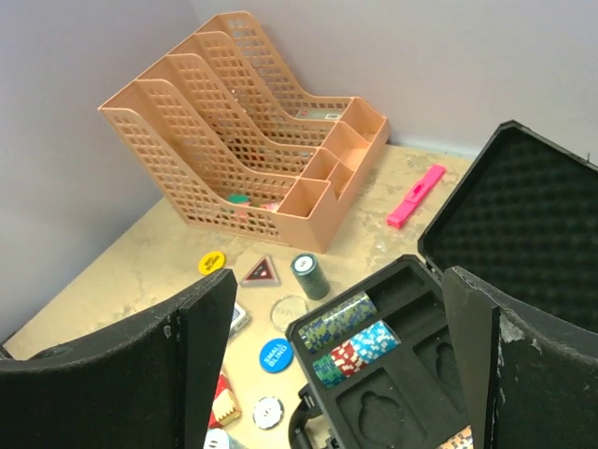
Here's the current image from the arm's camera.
How much distance separates the camera from point <537, 180>? Use centimeters.
44.4 centimetres
hey which is further back, point <576, 368> or point <376, 341>
Point <376, 341>
How far off is point <446, 215> from whoever took this picture? Use centimeters.
53.3 centimetres
How far is point <576, 368> from point <537, 180>? Use centimeters.
45.5 centimetres
how far is it point <590, 366> to point <446, 215>
Use centimeters.
50.2 centimetres
What depth does the camera see point <590, 366> at? Use centimeters.
5.7 centimetres
point <38, 305> vs point <392, 390>, which is further away
Point <38, 305>
